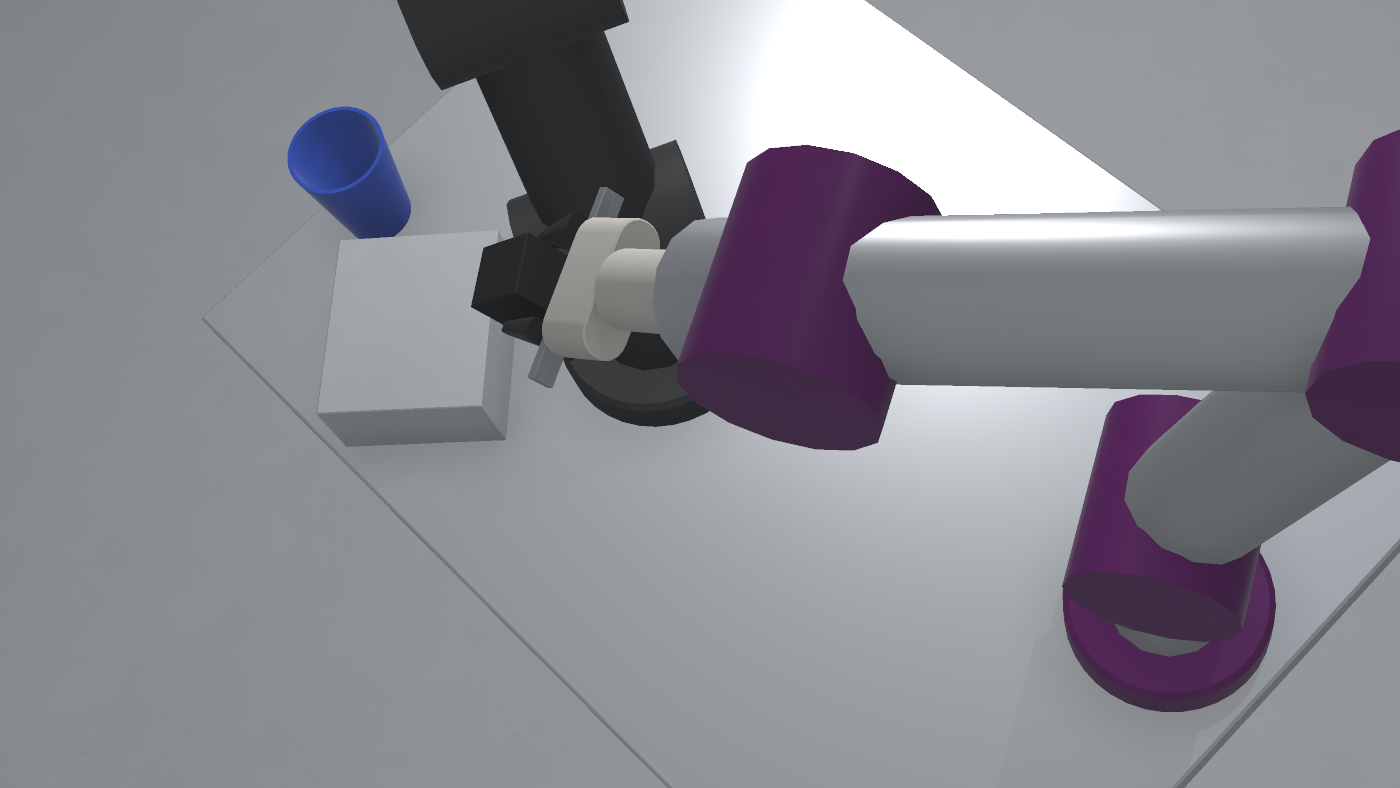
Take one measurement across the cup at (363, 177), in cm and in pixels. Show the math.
Physical size ≈ 10.6 cm
Endpoints: (306, 121), (407, 221)
Size in the image = √((407 - 306)² + (221 - 121)²) = 142 px
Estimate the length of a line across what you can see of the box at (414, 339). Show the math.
Physical size ≈ 15.2 cm
Endpoints: (410, 236), (418, 443)
Size in the image = √((418 - 410)² + (443 - 236)²) = 207 px
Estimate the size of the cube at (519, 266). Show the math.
Physical size ≈ 5.2 cm
Endpoints: (499, 321), (531, 235)
Size in the image = √((531 - 499)² + (321 - 235)²) = 92 px
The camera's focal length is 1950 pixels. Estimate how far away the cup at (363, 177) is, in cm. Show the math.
Distance from the camera = focal length × physical size / size in the image = 1950 × 10.6 / 142 = 145.6 cm
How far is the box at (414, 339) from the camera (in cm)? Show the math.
Distance from the camera = focal length × physical size / size in the image = 1950 × 15.2 / 207 = 143.2 cm
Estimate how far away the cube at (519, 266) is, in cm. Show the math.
Distance from the camera = focal length × physical size / size in the image = 1950 × 5.2 / 92 = 110.2 cm
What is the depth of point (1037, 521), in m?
1.30
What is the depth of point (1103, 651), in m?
1.22
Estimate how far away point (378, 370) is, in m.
1.38
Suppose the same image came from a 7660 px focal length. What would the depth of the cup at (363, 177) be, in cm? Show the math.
Distance from the camera = focal length × physical size / size in the image = 7660 × 10.6 / 142 = 571.8 cm
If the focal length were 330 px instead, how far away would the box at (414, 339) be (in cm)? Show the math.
Distance from the camera = focal length × physical size / size in the image = 330 × 15.2 / 207 = 24.2 cm
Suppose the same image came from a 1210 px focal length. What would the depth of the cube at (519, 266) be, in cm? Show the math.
Distance from the camera = focal length × physical size / size in the image = 1210 × 5.2 / 92 = 68.4 cm
